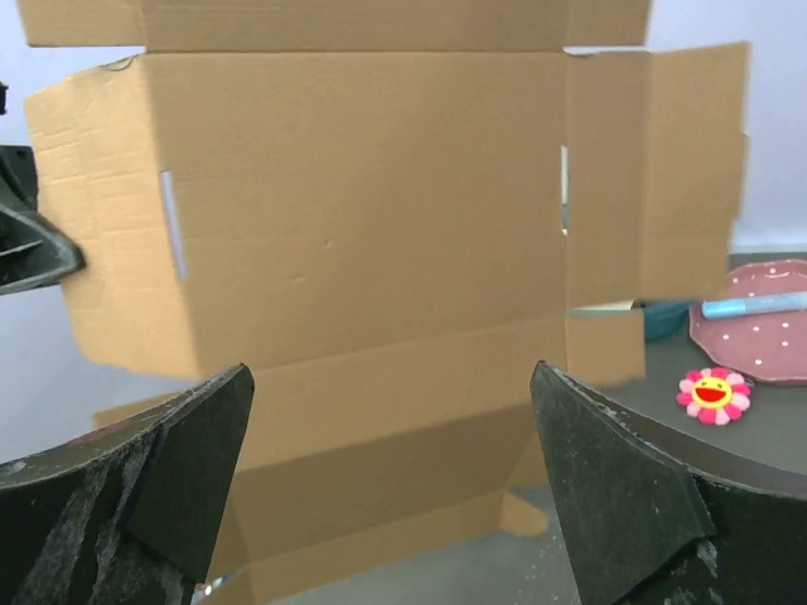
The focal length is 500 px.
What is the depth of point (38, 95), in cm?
29.3
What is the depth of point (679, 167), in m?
0.34
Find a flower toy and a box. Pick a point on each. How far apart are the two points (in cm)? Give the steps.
Flower toy: pixel (715, 393), depth ≈ 55.2 cm
Box: pixel (325, 213), depth ≈ 28.7 cm
Offset across the image ≈ 42.5 cm
Depth offset = 55.2 - 28.7 = 26.5 cm
Distance = sqrt(offset across the image^2 + depth offset^2) = sqrt(42.5^2 + 26.5^2) = 50.1 cm
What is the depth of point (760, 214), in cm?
68.2
